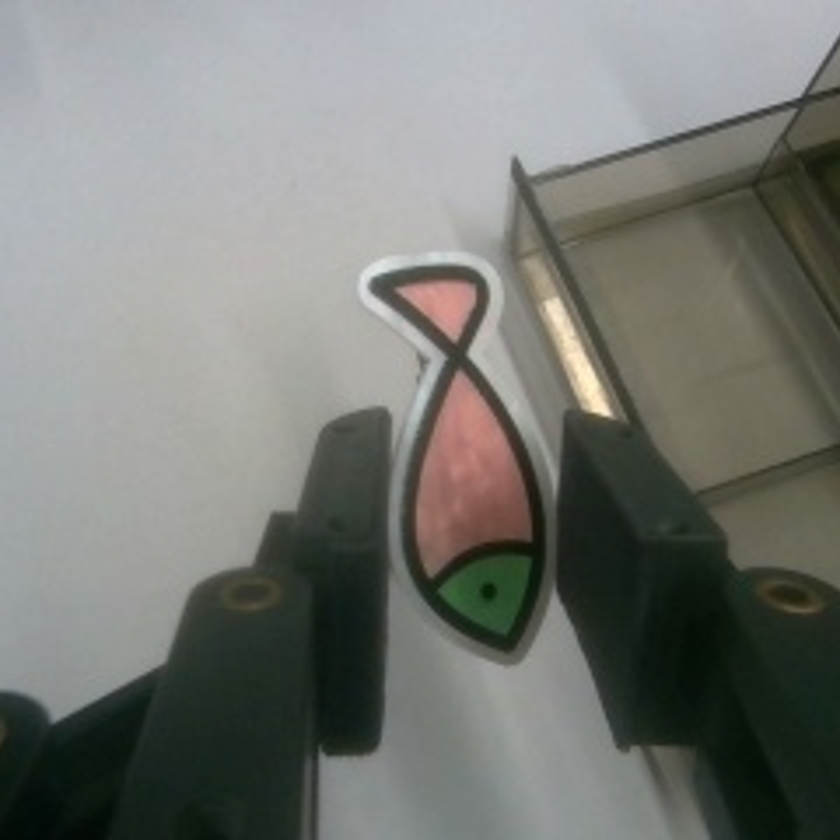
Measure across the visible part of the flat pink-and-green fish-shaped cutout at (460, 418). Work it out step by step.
True size ≈ 4.7 cm
Endpoints: (434, 255), (499, 656)
Size in pixels = √((499 - 434)² + (656 - 255)²) = 406 px
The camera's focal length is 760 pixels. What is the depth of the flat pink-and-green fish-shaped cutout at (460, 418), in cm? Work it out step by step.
Depth = focal length · true size / size in pixels = 760 · 4.7 / 406 = 8.8 cm
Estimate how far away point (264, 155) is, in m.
0.203
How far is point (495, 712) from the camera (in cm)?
15.1
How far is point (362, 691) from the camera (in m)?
0.074
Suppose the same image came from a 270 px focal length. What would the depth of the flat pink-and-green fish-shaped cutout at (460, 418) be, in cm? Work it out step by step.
Depth = focal length · true size / size in pixels = 270 · 4.7 / 406 = 3.1 cm
